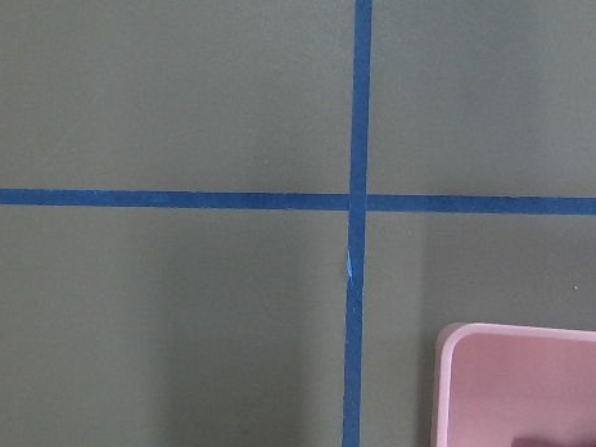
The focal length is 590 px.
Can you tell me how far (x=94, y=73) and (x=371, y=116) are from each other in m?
0.176

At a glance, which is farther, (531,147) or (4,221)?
(4,221)

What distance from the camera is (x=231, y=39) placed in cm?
37.2

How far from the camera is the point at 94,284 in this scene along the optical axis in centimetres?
37.3

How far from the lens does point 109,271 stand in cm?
37.2

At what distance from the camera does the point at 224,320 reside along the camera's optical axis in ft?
1.187

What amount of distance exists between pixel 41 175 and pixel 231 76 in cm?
13.5

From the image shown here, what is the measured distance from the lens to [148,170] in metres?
0.373

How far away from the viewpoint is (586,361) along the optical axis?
33.0 cm

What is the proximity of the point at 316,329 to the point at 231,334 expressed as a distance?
0.052 meters

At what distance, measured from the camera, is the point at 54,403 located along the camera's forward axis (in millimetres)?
371

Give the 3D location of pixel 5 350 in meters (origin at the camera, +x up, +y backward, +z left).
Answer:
(-0.079, -0.377, 0.183)

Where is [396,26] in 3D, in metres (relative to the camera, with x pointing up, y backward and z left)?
(0.119, -0.360, -0.059)

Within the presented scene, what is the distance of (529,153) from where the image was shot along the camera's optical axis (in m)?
0.346

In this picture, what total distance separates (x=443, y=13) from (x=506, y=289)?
0.554ft

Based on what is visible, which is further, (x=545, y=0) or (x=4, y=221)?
(x=4, y=221)

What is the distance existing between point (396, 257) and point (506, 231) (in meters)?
0.066

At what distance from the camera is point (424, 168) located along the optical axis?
13.89 inches

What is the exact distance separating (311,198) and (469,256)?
0.328ft

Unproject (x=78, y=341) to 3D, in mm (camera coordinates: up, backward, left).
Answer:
(-73, -372, 135)

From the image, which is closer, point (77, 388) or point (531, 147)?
point (531, 147)
